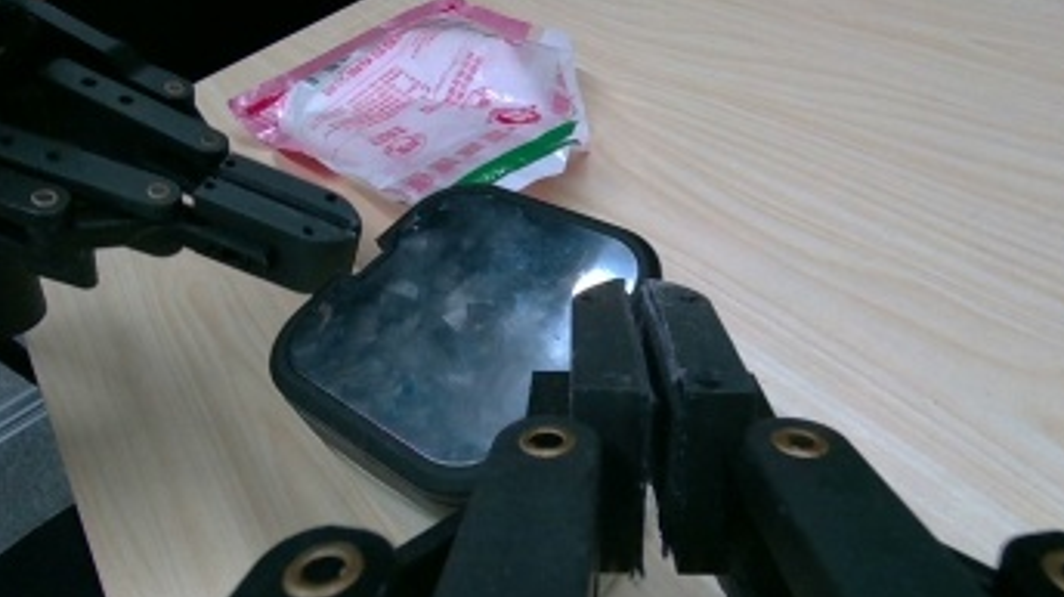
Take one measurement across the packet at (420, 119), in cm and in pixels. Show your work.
Real span ~ 13.0 cm
Endpoints: (323, 166), (569, 50)
Span in the image = sqrt((569 - 323)**2 + (166 - 50)**2) = 272 px
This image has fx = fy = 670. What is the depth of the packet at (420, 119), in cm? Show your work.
Depth = focal length * real span / span in the image = 670 * 13.0 / 272 = 32.0 cm
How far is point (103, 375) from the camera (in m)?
0.282
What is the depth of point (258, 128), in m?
0.386
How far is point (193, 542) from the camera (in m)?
0.222
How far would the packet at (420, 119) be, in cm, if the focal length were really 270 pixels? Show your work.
Depth = focal length * real span / span in the image = 270 * 13.0 / 272 = 12.9 cm
